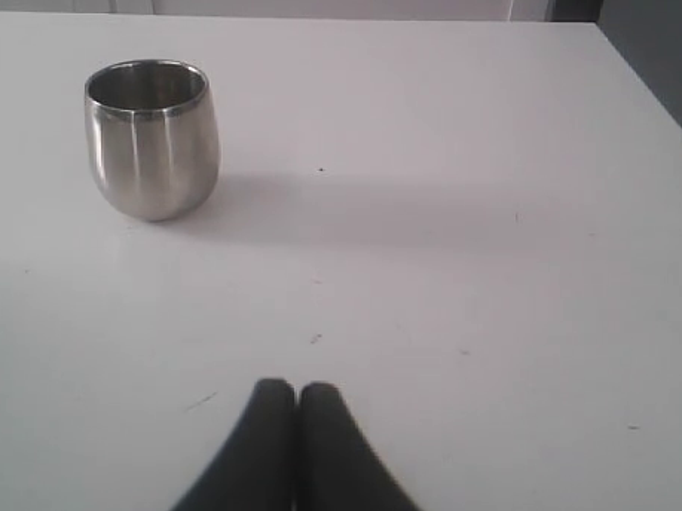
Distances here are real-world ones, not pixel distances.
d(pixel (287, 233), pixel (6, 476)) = 20 centimetres
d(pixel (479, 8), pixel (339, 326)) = 90 centimetres
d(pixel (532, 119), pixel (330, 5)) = 65 centimetres
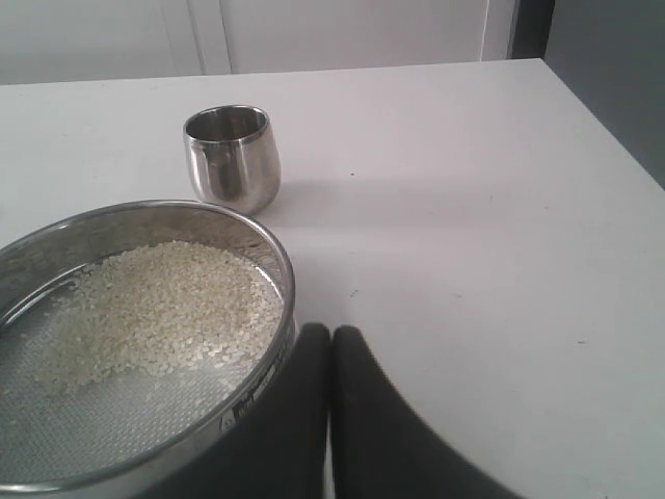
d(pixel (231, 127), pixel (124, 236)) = 14 centimetres
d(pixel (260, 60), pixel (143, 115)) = 56 centimetres
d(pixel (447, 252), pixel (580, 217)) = 12 centimetres
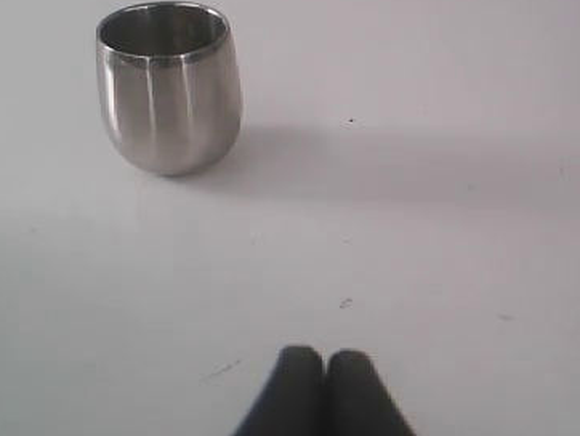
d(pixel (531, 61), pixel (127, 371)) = 36 centimetres
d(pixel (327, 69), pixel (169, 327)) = 25 centimetres
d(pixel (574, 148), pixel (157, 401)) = 28 centimetres
